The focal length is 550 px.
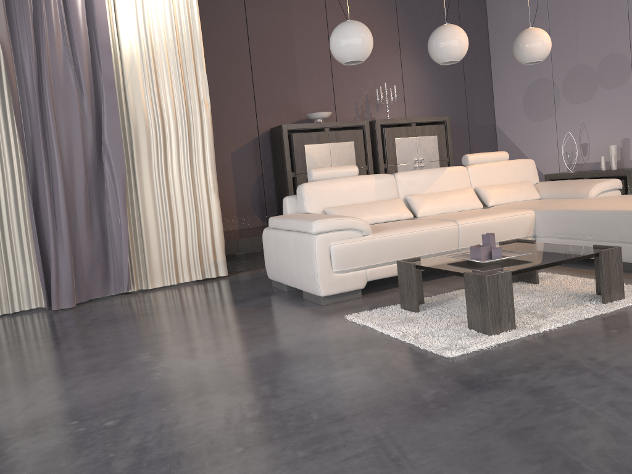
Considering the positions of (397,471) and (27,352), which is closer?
(397,471)

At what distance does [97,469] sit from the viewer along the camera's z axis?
62.9 inches

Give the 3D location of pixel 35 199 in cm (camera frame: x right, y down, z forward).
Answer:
(-206, -8, 402)

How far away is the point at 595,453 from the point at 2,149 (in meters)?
4.13

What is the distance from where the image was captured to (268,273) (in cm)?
407

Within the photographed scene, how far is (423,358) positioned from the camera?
2.26 meters

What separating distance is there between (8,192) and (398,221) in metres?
2.89

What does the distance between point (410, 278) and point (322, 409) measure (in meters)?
1.22

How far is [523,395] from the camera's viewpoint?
1.81 meters

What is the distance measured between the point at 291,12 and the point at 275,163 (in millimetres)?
1763

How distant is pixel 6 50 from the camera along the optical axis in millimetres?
3872

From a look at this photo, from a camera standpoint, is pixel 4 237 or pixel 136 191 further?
pixel 136 191

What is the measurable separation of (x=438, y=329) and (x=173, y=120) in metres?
2.94

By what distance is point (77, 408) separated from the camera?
209 centimetres

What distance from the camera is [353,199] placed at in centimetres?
414

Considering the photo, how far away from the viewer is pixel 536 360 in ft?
6.91

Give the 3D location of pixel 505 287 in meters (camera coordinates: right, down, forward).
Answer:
(0.85, 0.35, 2.45)

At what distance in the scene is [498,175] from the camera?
4772mm

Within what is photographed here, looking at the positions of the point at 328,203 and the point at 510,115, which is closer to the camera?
the point at 328,203

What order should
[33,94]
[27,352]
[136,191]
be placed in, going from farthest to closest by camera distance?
[136,191]
[33,94]
[27,352]

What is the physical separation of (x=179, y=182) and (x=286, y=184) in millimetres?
1527

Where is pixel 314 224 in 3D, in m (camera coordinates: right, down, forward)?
(-0.01, 0.09, 3.29)

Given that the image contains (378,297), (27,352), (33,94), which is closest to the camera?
(27,352)
